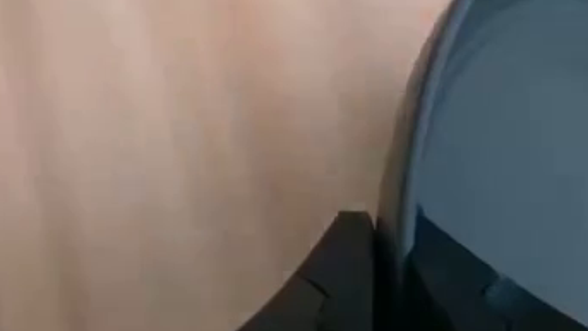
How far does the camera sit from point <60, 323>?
13.8 cm
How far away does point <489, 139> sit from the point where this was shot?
12.8 cm
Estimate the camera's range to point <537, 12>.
13.5 cm
